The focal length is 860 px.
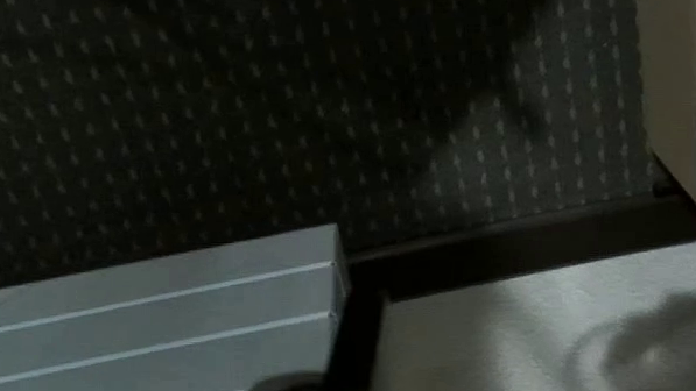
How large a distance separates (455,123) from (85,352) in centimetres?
44.1

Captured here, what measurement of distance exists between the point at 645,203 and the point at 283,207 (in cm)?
41.0

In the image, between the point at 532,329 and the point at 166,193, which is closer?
the point at 532,329

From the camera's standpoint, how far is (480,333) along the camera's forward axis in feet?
2.713

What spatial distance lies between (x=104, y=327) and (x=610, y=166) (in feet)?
1.818

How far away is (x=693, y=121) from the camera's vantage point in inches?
26.60

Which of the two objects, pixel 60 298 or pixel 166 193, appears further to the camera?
pixel 166 193

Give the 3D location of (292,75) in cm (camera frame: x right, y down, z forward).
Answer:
(-5.5, -12.4, 90.3)

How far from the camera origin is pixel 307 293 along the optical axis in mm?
682

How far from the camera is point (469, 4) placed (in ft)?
2.834

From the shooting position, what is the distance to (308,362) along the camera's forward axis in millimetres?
596

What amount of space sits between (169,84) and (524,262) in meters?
0.415

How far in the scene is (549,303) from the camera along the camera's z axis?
845 millimetres

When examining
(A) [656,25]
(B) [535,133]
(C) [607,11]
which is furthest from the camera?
(B) [535,133]

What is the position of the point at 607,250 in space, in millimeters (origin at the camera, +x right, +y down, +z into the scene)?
(285, 61, 909)

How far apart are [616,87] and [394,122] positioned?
0.241 meters

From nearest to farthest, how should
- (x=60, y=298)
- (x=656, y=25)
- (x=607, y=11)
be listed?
(x=656, y=25) < (x=60, y=298) < (x=607, y=11)

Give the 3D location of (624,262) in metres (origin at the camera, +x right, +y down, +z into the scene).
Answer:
(0.293, 0.071, 0.878)

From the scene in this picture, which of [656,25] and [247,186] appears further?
[247,186]

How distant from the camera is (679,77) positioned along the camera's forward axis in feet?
2.252

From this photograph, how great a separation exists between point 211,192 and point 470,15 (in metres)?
0.339

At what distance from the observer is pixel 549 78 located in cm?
89.4

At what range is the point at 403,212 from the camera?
967 millimetres
